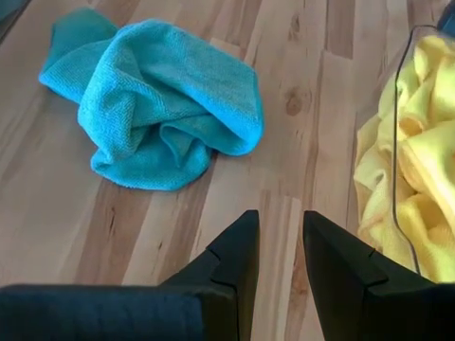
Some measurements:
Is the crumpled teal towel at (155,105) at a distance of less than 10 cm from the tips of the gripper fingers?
no
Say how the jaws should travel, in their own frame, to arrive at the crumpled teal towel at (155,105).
left: 9.1 cm; up: 2.3 cm; forward: 14.9 cm
